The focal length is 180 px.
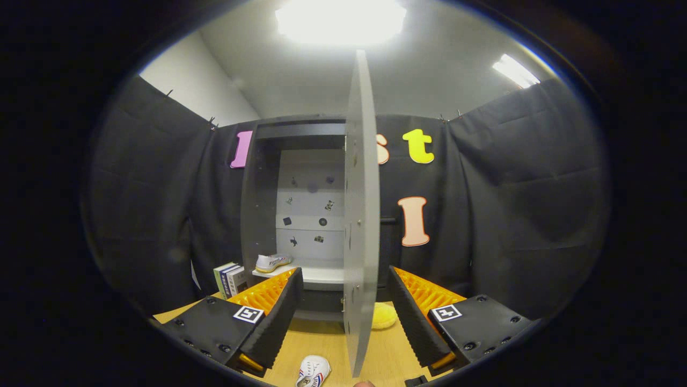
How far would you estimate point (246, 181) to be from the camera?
356 millimetres

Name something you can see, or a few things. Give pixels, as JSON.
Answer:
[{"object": "white shelf", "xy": [317, 274]}, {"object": "bright lamp", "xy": [341, 19]}]
